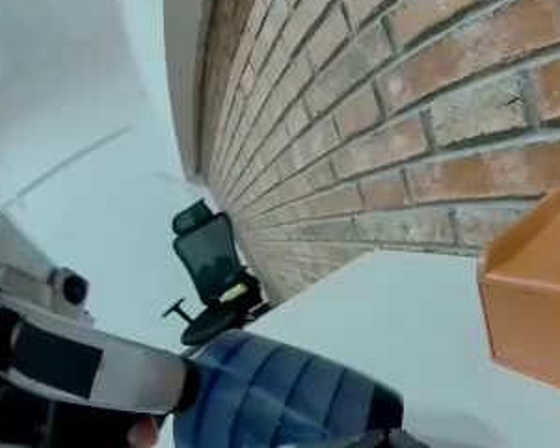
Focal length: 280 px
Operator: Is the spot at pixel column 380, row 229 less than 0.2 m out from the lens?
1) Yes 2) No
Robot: 2) No
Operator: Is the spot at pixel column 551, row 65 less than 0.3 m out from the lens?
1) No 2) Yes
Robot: 2) Yes
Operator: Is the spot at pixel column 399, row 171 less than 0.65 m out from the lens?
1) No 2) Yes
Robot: 2) Yes
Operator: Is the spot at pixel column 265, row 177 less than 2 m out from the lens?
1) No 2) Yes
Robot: 2) Yes
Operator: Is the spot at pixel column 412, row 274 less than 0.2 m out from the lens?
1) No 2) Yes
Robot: 1) No
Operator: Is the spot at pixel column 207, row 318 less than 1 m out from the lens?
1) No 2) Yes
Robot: 1) No
